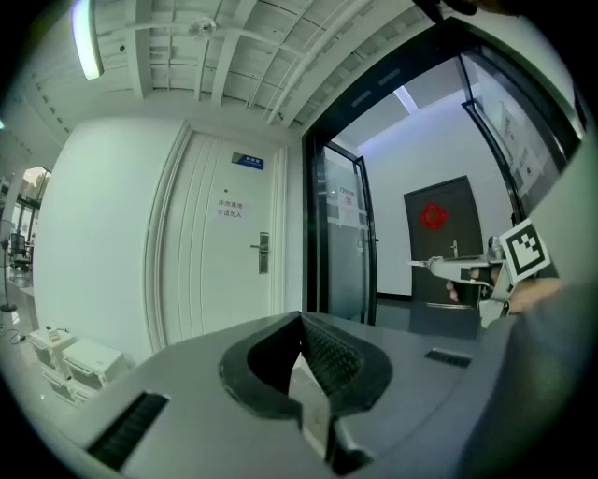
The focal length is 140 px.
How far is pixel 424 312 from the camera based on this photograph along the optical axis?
8.238ft

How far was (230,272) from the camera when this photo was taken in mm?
975

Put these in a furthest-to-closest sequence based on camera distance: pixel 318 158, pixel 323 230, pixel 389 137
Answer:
1. pixel 389 137
2. pixel 318 158
3. pixel 323 230

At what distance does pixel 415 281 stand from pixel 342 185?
3.363 meters

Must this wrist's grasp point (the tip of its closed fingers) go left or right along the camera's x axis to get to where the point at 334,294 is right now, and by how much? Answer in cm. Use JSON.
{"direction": "right", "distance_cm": 30.3}

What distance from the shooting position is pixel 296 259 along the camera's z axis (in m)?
1.294

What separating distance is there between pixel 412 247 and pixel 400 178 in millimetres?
2137

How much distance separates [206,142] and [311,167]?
1108 mm

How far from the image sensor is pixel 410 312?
8.989 feet

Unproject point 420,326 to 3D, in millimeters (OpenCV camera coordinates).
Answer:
(2584, 1892, 2208)

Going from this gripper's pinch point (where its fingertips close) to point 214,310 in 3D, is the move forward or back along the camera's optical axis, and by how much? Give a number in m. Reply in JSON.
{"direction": "forward", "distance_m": 0.746}

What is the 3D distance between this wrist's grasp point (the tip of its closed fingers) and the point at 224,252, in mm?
1045

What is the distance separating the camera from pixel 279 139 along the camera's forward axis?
1.489 meters

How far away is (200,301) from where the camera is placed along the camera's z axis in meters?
0.816

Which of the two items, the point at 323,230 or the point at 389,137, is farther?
the point at 389,137

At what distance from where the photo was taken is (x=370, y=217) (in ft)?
5.764

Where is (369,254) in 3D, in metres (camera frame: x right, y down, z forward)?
(0.872, 0.193, 1.673)

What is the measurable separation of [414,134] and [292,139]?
14.680ft

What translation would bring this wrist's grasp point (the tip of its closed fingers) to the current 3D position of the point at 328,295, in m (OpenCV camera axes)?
(0.240, 0.441, 1.085)

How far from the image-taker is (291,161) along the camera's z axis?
1510 millimetres

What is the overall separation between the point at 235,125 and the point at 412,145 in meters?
4.936

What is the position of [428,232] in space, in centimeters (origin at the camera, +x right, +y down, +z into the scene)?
(344.5, -19.5, 303.1)

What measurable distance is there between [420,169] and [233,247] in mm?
4975

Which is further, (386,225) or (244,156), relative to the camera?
(386,225)

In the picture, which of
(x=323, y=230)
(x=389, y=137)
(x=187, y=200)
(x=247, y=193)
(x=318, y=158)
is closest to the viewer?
(x=187, y=200)

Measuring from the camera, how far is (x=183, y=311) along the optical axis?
2.413 feet

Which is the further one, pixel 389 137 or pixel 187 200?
pixel 389 137
